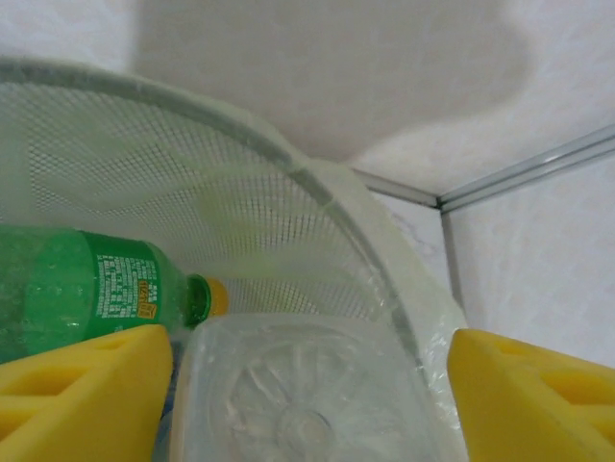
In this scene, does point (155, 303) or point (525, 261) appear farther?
point (525, 261)

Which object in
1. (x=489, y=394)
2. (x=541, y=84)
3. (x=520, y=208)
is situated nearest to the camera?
(x=489, y=394)

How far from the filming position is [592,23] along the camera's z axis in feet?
1.176

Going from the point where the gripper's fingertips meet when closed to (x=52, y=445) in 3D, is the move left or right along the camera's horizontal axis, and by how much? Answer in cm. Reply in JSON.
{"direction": "left", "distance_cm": 3.8}

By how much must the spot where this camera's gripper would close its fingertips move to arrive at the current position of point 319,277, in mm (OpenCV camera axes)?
(6, -5, 97)

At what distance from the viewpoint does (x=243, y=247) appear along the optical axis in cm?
21.5

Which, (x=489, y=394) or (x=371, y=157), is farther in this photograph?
(x=371, y=157)

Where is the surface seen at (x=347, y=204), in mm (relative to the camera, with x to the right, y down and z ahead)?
(18, -11, 168)

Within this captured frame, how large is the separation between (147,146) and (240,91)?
1.024ft

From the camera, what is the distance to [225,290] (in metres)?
0.233

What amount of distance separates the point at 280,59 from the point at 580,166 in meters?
0.508

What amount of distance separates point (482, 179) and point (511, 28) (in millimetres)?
373

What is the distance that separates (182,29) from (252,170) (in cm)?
26.0

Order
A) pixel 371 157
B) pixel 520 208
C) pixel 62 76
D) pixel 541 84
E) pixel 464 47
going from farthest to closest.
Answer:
pixel 520 208 > pixel 371 157 > pixel 541 84 > pixel 464 47 > pixel 62 76

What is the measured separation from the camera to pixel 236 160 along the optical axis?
16.2 cm

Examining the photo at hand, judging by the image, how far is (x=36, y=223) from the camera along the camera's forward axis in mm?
179

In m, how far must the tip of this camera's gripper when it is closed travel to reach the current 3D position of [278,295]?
0.135

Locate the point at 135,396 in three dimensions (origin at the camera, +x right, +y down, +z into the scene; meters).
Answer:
(-0.036, 0.035, 0.078)

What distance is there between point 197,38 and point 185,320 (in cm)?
28.4

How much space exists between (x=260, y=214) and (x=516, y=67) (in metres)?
0.382

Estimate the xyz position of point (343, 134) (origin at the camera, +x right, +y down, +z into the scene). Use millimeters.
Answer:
(53, -135, 533)

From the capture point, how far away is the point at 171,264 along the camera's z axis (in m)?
0.189

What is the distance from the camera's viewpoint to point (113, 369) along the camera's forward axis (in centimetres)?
7.0

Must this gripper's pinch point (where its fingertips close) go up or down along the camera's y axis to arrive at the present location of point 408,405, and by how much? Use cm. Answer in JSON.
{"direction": "down", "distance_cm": 4.9}

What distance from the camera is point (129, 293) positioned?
0.521 ft

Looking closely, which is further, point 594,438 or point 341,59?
point 341,59

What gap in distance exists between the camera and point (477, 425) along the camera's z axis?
3.19 inches
